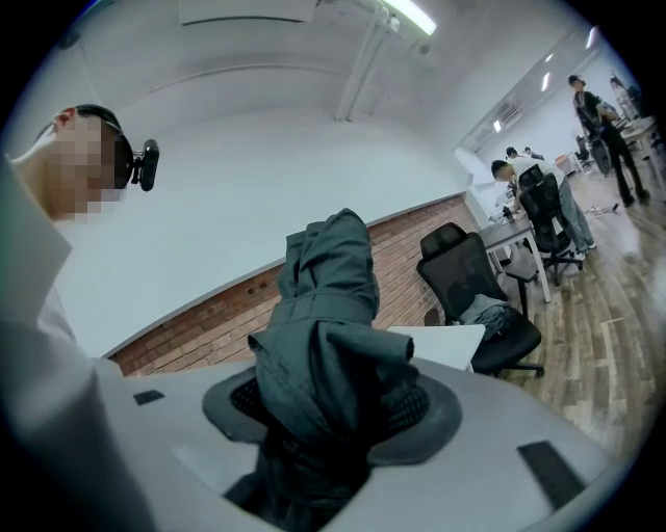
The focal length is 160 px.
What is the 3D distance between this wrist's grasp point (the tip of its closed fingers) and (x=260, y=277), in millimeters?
826

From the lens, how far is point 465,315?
2.737 feet

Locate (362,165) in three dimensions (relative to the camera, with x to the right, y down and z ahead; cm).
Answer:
(25.6, -89.5, 119.0)

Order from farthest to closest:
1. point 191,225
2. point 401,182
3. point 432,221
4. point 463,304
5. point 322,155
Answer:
point 432,221
point 401,182
point 322,155
point 463,304
point 191,225

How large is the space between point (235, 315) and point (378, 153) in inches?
72.08

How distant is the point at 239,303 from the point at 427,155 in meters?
2.811

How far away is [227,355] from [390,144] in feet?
7.947

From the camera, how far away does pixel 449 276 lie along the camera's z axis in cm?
96.3

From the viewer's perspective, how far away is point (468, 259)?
2.875 ft

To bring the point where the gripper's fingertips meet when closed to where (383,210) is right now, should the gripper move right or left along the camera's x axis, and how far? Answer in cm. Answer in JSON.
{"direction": "right", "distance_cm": 37.9}

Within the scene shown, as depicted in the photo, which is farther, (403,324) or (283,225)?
(403,324)

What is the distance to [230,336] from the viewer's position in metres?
0.695

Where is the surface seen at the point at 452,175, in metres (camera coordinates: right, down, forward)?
(1.854, -1.477, 1.873)

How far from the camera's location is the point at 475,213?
6.430 feet

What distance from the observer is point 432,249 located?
103.6cm

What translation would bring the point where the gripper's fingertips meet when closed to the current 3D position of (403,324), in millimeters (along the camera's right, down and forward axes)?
(494, 328, 896)

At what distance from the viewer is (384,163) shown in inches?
51.47

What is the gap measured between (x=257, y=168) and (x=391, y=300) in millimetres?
1277

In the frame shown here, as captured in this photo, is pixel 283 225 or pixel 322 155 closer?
pixel 283 225

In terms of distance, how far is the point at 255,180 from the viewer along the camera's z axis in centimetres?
85.1

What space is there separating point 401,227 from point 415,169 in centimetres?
85.1

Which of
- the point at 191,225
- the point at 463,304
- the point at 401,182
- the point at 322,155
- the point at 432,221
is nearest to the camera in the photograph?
the point at 191,225

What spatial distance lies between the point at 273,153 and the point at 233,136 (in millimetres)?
420

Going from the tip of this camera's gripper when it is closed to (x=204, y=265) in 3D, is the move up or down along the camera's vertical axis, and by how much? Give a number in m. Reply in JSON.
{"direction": "up", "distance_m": 0.074}

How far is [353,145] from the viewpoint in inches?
49.66

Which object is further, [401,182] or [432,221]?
[432,221]

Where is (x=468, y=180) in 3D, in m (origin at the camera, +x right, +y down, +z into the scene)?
(2.225, -1.471, 1.882)
